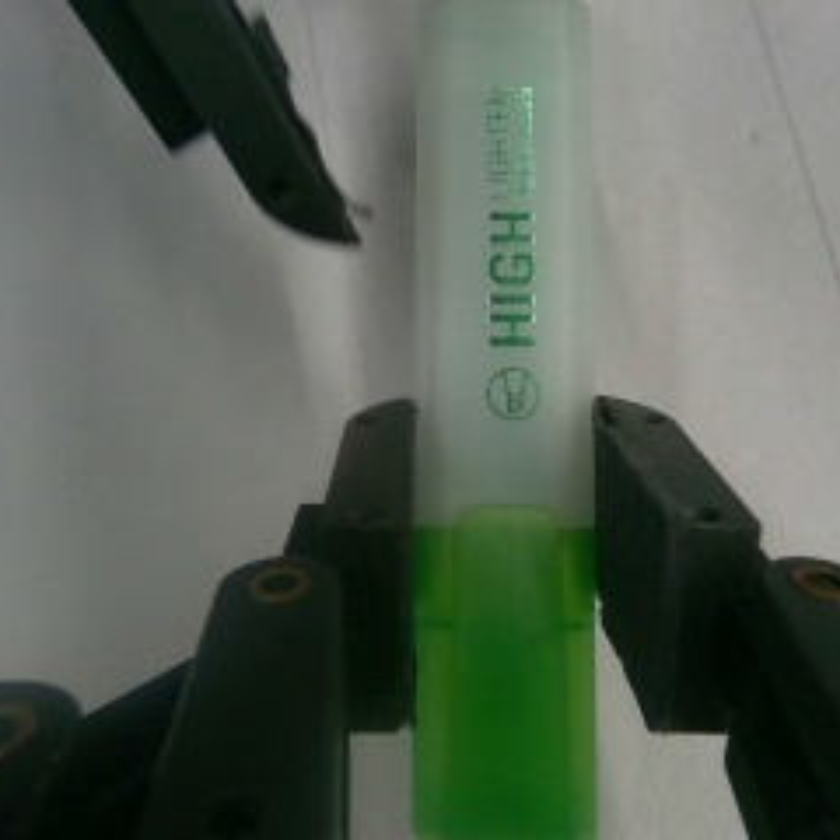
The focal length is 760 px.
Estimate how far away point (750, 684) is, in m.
0.070
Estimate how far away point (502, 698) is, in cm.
7.9
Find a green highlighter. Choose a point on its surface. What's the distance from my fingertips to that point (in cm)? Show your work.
Where the fingertips would meet: at (495, 477), depth ≈ 11.2 cm
Green highlighter: at (505, 719), depth ≈ 7.9 cm
Forward = object depth - fingertip depth = 7.9 - 11.2 = -3.3 cm
Right of the fingertips ≈ -0.2 cm
Down from the fingertips ≈ 2.3 cm
Straight-line distance = sqrt(forward^2 + right^2 + down^2) = sqrt((-3.3)^2 + (-0.2)^2 + 2.3^2) = 4.0 cm
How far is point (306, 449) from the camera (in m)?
0.138
